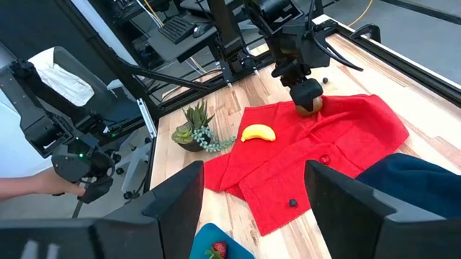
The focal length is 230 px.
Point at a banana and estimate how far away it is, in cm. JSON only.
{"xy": [256, 130], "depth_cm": 59.1}
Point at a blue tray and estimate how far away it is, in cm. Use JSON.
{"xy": [210, 234], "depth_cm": 42.9}
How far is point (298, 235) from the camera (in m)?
0.407
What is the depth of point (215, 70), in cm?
95.9
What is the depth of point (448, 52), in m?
1.627
